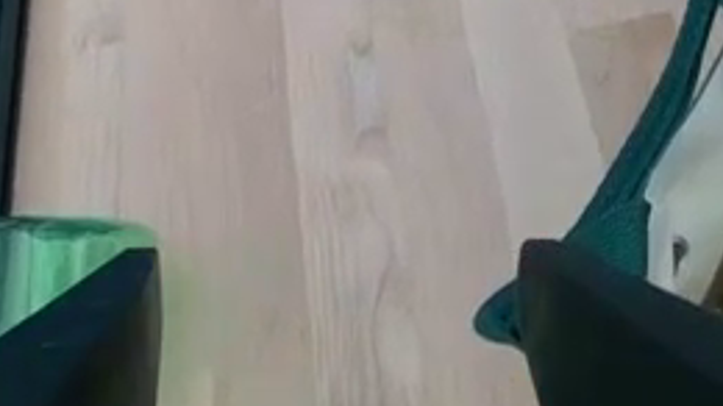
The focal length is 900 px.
camera range to point <691, 287>: 29.5 cm.
point <335, 171> camera range: 43.8 cm.
point <123, 115> to point <301, 84> straight line: 10.0 cm.
point <315, 51> distance from viewpoint: 46.9 cm.
